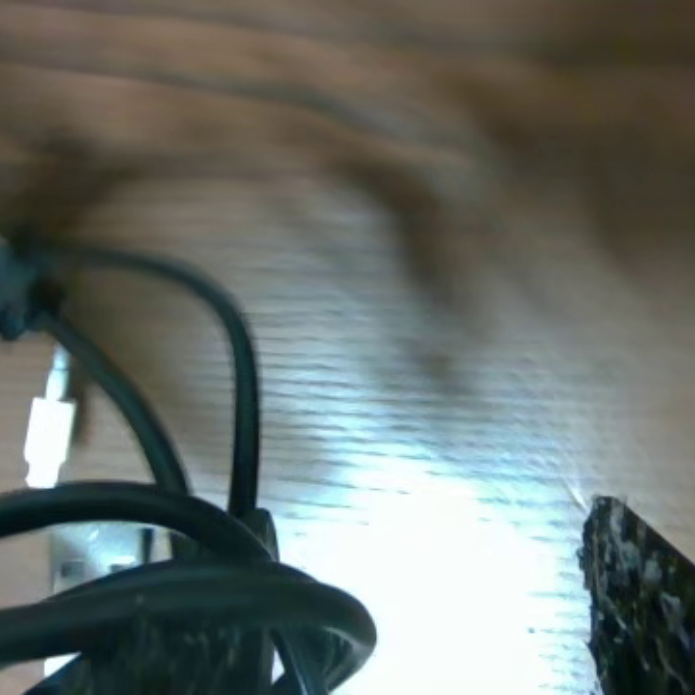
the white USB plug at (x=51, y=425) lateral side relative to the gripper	left
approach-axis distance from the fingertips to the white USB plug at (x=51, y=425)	83 millimetres
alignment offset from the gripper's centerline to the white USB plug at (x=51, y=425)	left: 109 millimetres; down: 26 millimetres
